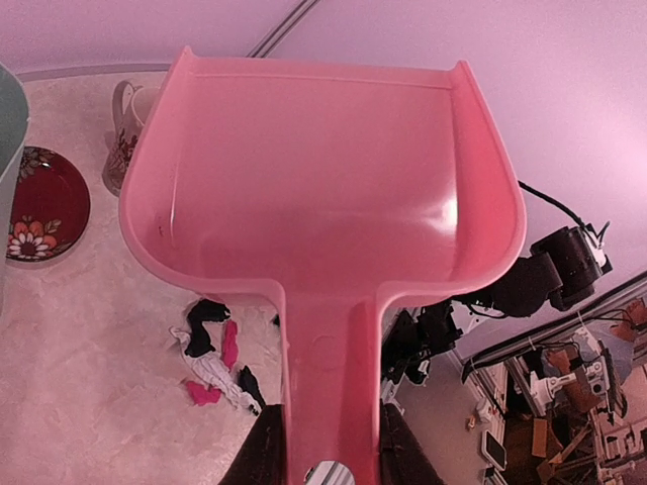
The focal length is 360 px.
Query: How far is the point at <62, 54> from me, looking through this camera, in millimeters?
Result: 415
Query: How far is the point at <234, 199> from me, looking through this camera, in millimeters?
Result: 141
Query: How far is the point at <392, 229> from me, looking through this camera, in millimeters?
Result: 144
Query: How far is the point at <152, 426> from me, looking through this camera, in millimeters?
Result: 326
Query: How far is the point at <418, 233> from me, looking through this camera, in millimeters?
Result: 144
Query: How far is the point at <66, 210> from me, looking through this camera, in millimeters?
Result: 358
